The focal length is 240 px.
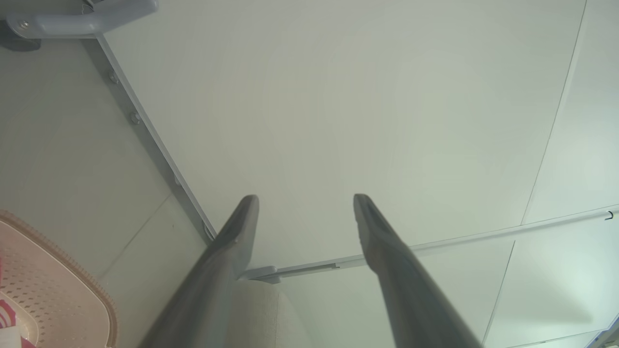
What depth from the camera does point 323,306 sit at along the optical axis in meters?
1.132

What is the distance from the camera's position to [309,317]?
1187 mm

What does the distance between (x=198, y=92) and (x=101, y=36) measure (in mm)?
252

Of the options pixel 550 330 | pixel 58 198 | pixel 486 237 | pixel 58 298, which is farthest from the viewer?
pixel 550 330

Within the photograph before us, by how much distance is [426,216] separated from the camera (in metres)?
0.828

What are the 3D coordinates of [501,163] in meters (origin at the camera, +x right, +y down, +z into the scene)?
(0.576, -0.011, 0.692)

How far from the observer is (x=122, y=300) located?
0.533 meters

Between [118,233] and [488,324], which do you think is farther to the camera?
[488,324]

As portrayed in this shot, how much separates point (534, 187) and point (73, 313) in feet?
3.821

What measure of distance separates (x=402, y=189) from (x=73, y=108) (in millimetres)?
900

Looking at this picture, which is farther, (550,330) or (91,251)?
(550,330)

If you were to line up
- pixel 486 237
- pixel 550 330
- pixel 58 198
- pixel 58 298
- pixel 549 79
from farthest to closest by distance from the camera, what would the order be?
1. pixel 550 330
2. pixel 486 237
3. pixel 549 79
4. pixel 58 198
5. pixel 58 298

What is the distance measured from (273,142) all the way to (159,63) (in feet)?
1.128

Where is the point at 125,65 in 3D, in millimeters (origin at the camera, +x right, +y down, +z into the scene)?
(-457, -254, 579)

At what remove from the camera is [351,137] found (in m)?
0.674

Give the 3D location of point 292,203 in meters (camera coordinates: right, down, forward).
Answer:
(-0.052, 0.124, 0.807)

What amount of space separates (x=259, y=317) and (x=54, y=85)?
2.295 feet

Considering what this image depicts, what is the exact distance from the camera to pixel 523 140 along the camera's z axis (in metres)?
0.647

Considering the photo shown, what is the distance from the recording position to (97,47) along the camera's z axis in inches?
23.95

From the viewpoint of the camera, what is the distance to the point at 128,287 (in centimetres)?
55.9

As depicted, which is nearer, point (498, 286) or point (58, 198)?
point (58, 198)

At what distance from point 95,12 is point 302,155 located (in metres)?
0.598

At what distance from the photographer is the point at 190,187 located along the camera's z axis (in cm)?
77.7
